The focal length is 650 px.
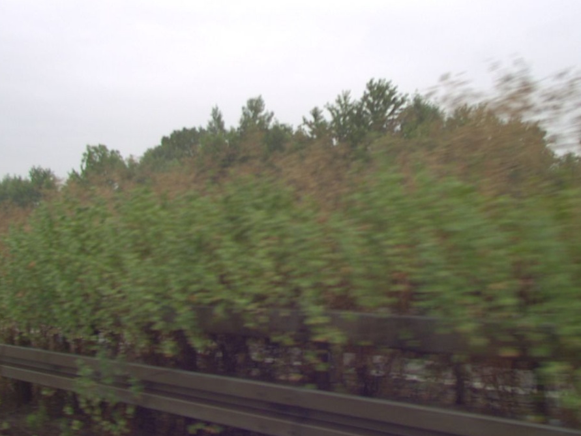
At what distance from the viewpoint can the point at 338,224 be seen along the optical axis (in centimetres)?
354

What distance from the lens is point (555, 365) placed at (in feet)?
9.08

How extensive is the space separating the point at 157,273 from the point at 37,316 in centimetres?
162

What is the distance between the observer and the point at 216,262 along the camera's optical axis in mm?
4100

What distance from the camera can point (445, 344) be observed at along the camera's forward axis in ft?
10.2

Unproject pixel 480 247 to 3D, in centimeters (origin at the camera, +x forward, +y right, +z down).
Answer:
(299, 87, 13)

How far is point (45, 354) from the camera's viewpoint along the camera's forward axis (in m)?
10.3

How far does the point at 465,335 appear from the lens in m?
3.01

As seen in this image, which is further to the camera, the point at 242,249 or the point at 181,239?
the point at 181,239

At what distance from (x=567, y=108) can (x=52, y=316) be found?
4040 millimetres

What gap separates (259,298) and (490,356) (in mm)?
1327

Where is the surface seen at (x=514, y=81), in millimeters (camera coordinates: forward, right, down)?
(3719, 1257, -737)

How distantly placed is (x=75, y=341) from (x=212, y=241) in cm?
796

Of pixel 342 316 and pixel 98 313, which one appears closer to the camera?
pixel 342 316

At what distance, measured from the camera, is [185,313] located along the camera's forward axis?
4.07m

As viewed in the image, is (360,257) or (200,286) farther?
(200,286)

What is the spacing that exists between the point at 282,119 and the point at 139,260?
1859 millimetres

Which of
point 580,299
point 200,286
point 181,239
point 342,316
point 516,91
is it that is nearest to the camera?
point 580,299

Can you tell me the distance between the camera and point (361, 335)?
333 cm

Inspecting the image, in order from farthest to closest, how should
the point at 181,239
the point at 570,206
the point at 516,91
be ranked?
the point at 181,239 → the point at 516,91 → the point at 570,206

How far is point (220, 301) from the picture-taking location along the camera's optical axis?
405 centimetres

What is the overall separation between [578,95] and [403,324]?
5.48ft

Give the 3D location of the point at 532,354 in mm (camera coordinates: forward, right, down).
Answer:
(2762, 1038, 567)
